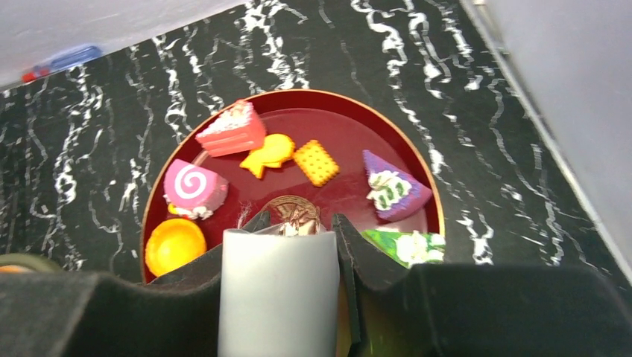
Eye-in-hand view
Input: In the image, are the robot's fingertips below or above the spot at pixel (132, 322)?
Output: In the image, the robot's fingertips are above the spot at pixel (132, 322).
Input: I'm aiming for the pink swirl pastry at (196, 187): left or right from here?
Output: Pretty sure it's left.
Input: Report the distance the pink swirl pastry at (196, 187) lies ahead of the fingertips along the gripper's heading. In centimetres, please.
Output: 12.5 cm or so.
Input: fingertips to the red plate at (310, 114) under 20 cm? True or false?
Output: false
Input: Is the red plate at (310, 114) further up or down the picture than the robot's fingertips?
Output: The red plate at (310, 114) is further up in the picture.
